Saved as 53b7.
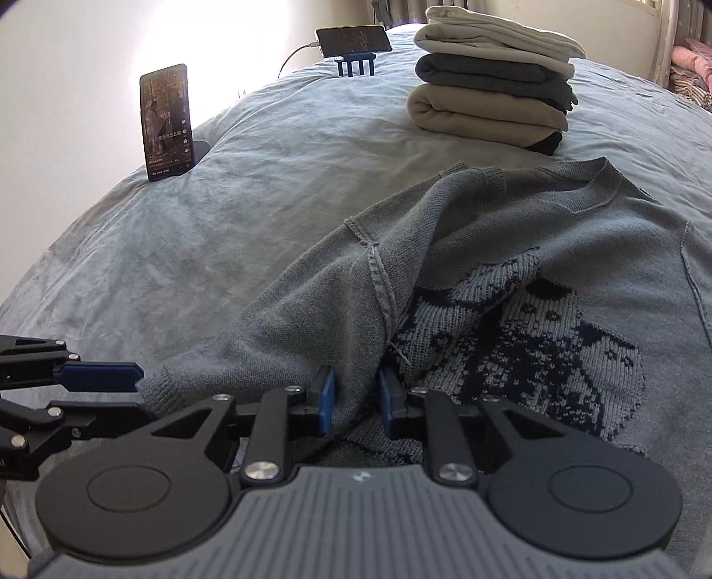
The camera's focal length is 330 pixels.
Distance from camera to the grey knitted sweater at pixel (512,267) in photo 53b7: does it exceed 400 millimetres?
no
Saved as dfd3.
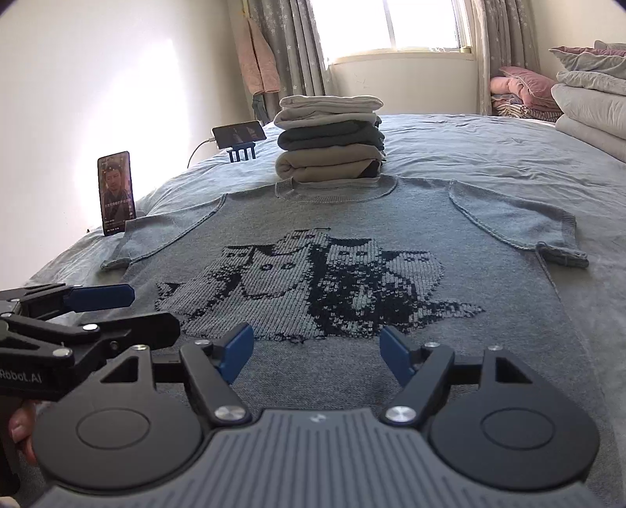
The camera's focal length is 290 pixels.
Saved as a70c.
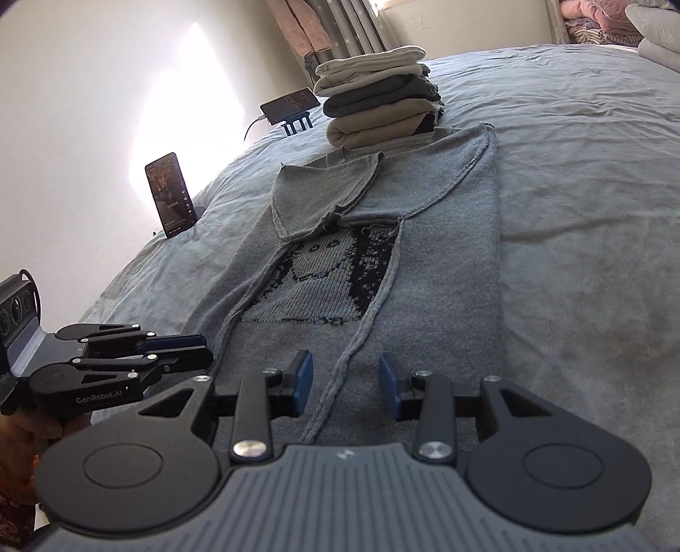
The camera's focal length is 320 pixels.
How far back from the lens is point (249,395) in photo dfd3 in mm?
153
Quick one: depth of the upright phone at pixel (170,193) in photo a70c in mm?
538
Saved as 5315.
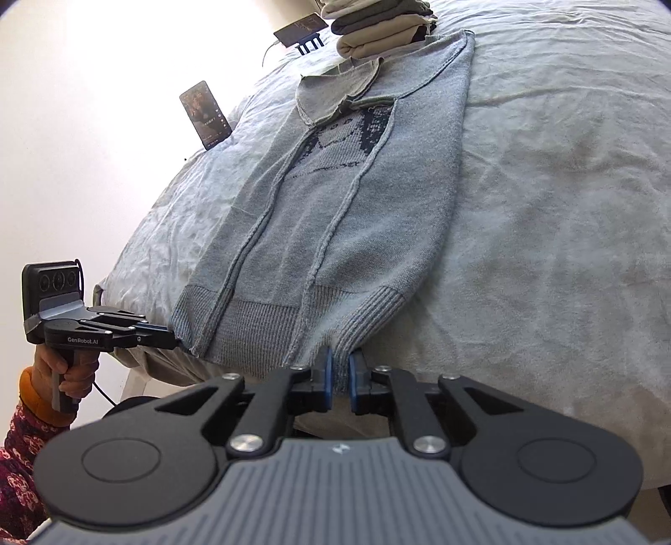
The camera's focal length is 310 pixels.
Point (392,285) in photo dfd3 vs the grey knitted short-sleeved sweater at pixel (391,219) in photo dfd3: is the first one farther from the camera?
no
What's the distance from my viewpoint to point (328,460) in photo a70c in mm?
54
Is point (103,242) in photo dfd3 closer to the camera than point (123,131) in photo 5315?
yes
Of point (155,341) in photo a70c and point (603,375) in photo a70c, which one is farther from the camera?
point (155,341) in photo a70c
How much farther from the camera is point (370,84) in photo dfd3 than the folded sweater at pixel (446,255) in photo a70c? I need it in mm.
1912
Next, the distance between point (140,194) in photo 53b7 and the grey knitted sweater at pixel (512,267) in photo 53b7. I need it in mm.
426
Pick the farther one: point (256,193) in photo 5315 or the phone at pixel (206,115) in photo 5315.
phone at pixel (206,115) in photo 5315
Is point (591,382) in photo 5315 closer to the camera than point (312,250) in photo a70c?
yes
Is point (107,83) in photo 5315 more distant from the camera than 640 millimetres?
yes
